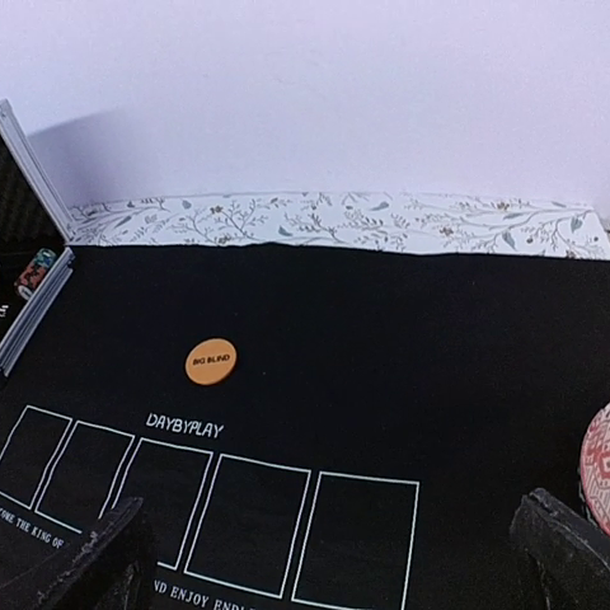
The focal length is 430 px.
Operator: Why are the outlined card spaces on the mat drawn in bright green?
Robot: They aren't green; the card spaces are outlined in white.
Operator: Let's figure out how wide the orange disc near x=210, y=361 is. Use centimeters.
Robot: 4.9
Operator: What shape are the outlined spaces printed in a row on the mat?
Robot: They are rectangles.
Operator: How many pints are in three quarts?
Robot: There are six pints in three quarts.
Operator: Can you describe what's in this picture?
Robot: A black poker mat with printed card spaces lies in front of a pale wall with a floral strip along its base, with a round blind button on the mat, a patterned red and white object at the right edge, and dark gripper fingers at the bottom.
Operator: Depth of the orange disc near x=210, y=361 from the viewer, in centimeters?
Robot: 37.2
